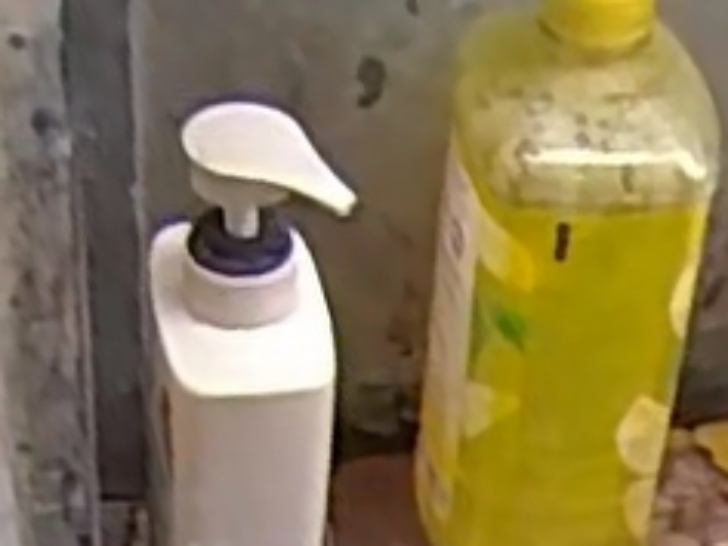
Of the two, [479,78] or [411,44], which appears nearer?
[479,78]

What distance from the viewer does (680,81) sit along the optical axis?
62.7cm

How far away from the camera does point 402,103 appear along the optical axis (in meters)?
0.719

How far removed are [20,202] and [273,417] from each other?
14.9 cm

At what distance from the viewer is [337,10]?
69.1cm

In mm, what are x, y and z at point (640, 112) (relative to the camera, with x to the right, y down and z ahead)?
(86, -50, 617)

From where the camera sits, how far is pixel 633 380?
65.7 centimetres

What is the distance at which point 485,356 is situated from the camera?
2.133 ft

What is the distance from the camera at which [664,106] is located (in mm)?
620

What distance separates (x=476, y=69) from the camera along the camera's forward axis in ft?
2.076

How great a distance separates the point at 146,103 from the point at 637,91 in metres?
0.178

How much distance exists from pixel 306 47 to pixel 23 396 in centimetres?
23.5

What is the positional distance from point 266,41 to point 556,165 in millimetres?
130

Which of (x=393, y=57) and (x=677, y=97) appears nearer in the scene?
(x=677, y=97)

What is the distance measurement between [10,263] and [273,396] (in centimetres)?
13.0

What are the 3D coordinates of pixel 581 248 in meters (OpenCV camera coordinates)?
(0.069, -0.008, 0.618)

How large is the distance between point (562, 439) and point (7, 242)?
0.258m

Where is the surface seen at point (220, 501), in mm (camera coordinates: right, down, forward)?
(-44, 71, 605)

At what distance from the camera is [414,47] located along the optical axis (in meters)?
0.706

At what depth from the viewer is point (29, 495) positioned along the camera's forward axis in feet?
1.701
